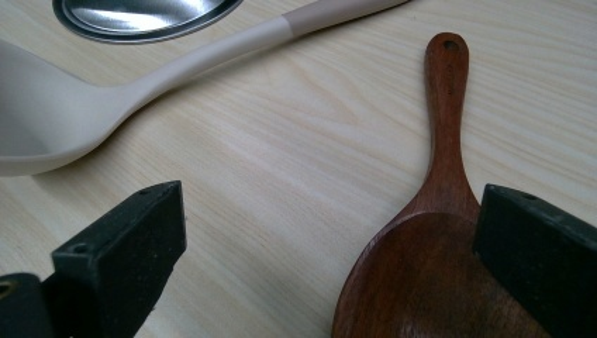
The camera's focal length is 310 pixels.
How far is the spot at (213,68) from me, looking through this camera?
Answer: Roughly 18.8 cm from the viewpoint.
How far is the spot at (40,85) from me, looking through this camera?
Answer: Roughly 17.1 cm from the viewpoint.
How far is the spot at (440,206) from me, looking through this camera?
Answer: Roughly 12.4 cm from the viewpoint.
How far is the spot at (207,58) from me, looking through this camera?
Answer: Roughly 17.4 cm from the viewpoint.
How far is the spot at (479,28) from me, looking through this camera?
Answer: Roughly 20.2 cm from the viewpoint.
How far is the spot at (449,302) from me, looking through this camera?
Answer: Roughly 11.2 cm from the viewpoint.
